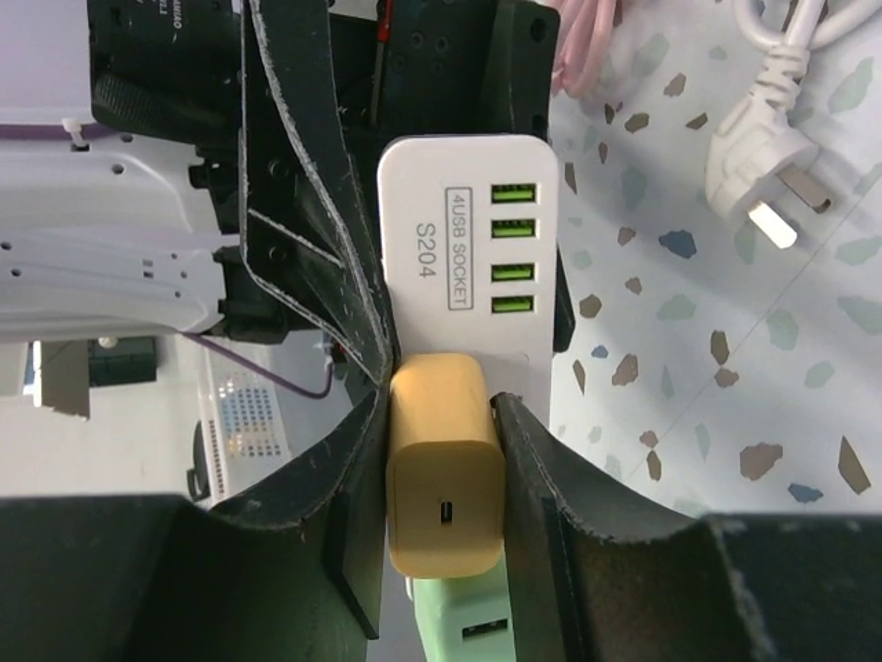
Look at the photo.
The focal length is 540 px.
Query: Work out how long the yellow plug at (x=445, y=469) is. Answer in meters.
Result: 0.055 m
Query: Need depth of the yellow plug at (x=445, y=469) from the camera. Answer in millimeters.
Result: 117 mm
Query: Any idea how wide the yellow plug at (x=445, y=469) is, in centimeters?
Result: 2.5 cm
